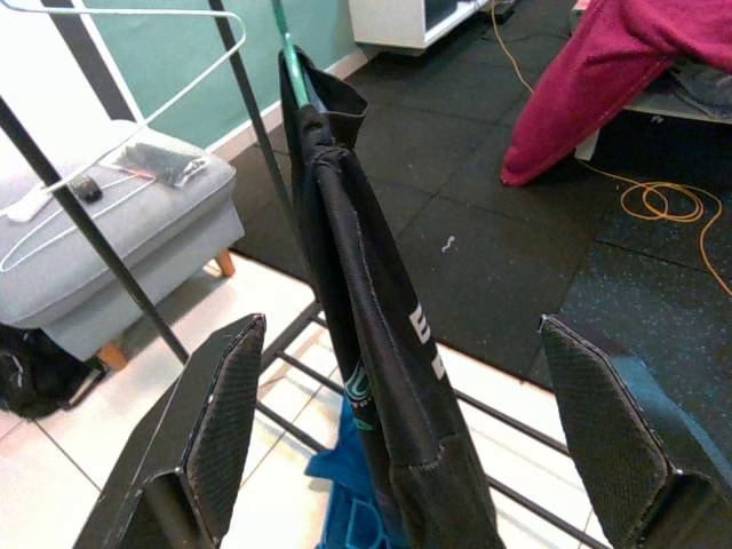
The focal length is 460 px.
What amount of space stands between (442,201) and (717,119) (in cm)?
67.5

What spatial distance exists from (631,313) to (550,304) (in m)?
0.157

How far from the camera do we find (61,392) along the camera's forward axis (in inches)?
40.89

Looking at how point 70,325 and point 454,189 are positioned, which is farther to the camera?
point 454,189

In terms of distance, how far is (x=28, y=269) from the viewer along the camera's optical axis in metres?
0.842

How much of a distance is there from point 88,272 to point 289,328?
1.285 ft

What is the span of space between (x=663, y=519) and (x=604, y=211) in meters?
1.251

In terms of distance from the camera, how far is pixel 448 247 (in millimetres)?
1165

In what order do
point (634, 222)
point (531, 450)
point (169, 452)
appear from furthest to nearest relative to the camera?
point (634, 222), point (531, 450), point (169, 452)

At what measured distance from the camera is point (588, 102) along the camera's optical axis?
3.512ft

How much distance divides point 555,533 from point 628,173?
37.97 inches

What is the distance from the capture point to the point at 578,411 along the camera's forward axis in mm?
94

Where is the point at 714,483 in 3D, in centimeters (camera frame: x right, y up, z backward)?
(4.9, -3.0, -6.4)

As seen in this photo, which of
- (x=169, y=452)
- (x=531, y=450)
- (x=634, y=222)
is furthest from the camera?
(x=634, y=222)

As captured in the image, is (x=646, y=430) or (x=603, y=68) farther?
(x=603, y=68)

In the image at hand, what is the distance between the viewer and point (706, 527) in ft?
0.219

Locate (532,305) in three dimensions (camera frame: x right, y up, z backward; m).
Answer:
(0.364, -0.086, -1.000)

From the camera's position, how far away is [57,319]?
0.886 meters

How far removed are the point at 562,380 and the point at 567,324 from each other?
0.042ft

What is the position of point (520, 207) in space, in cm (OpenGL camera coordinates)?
(41.7, 15.8, -123.3)

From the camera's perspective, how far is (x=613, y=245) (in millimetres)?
1085

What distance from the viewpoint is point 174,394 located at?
3.15 inches

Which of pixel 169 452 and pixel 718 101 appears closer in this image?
pixel 169 452
